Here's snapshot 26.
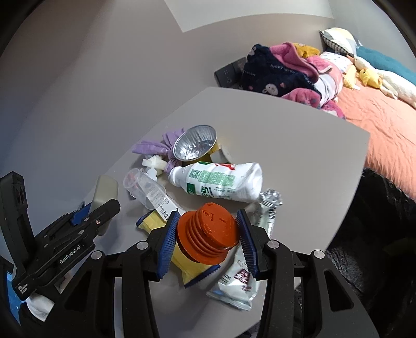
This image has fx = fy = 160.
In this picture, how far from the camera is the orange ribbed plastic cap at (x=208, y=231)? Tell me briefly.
The camera is 9.3 cm from the orange ribbed plastic cap at (x=208, y=231).
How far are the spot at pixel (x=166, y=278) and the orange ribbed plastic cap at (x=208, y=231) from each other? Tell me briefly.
Roughly 14.9 cm in a straight line.
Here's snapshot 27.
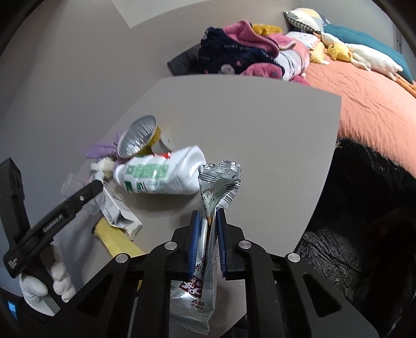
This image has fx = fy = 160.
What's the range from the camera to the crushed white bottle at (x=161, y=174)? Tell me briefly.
I'd estimate 15.3 cm.
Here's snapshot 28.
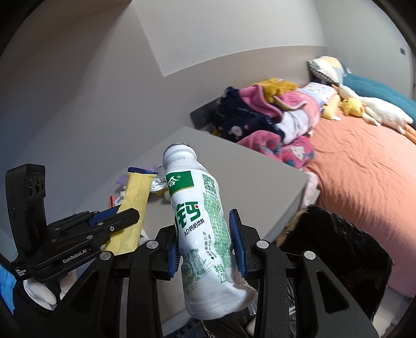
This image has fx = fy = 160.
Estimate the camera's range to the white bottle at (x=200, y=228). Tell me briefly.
The depth is 8.6 cm.
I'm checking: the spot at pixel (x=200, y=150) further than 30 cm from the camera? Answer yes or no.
yes
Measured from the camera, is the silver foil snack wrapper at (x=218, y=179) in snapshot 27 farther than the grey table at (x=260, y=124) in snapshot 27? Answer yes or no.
no
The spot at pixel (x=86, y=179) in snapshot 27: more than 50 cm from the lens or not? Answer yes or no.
no
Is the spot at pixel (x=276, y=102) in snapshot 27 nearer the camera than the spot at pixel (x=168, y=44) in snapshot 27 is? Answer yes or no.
yes
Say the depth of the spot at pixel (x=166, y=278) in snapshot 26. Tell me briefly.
That's 17.9 cm.
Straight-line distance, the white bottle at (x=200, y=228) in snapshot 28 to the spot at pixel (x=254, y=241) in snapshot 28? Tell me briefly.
~3.2 cm
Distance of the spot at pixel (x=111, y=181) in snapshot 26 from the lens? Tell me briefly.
Maybe 18.6 cm.
